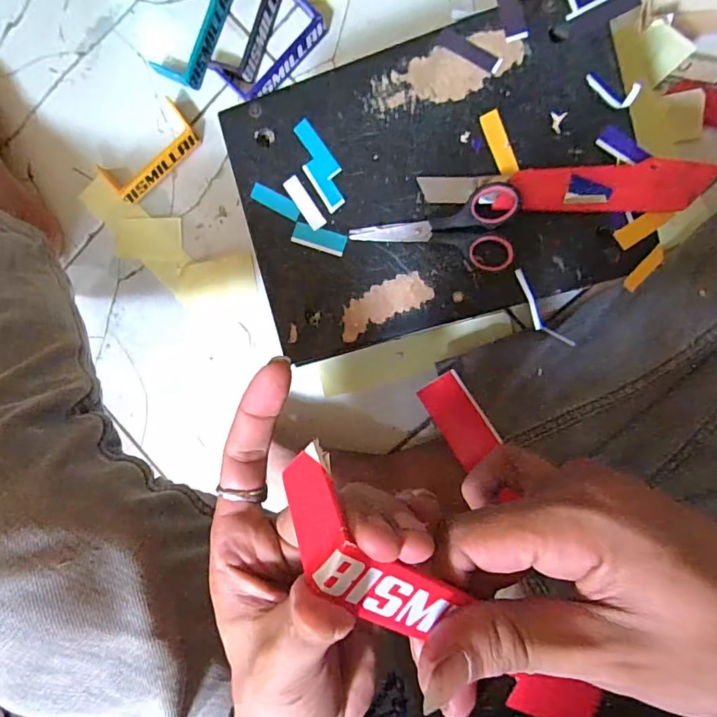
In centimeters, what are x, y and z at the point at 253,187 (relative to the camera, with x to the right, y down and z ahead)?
(-8.2, -13.1, 36.7)

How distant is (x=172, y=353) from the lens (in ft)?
1.700

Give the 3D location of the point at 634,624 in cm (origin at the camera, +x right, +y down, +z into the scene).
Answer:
(8.2, 8.0, 15.0)

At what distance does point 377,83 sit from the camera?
355 millimetres

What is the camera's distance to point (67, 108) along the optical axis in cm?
51.2

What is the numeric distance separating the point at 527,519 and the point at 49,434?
0.720ft

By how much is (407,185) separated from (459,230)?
5.1 cm

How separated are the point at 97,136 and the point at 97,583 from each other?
19.50 inches

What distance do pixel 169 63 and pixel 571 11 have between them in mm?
376

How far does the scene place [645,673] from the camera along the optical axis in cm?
14.7

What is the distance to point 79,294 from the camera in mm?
521

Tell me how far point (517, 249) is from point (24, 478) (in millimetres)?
329

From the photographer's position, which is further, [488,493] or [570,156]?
[570,156]

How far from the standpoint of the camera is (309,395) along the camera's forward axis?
50.6 cm

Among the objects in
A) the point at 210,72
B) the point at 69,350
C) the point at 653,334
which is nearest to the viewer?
the point at 69,350

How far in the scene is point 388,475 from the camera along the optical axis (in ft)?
1.516

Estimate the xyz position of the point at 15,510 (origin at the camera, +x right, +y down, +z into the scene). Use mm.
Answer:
(-146, 64, 192)

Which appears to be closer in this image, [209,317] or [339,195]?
[339,195]

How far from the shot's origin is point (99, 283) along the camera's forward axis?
52.3cm

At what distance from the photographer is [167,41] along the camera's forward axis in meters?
0.490

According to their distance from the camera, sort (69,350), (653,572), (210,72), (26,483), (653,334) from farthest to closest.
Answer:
(210,72) > (653,334) > (69,350) > (26,483) > (653,572)

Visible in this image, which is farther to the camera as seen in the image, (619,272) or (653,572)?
(619,272)

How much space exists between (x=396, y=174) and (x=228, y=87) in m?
0.249
